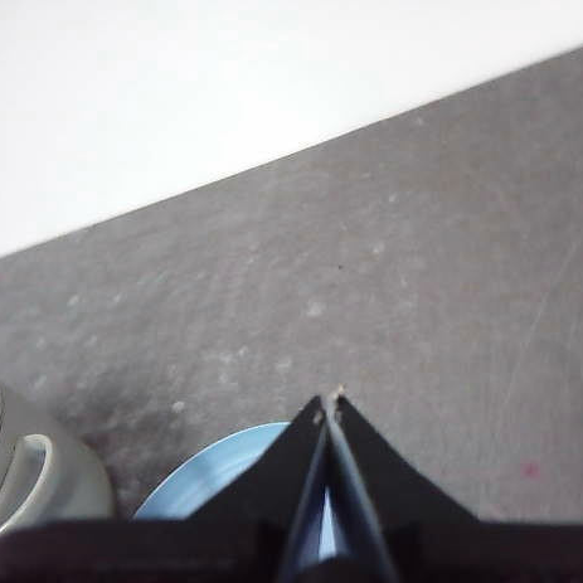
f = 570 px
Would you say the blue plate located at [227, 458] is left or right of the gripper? Hmm, left.
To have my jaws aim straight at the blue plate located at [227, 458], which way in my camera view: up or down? Go down.
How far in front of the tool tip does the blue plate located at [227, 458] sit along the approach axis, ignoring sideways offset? Something like 0.224 m.
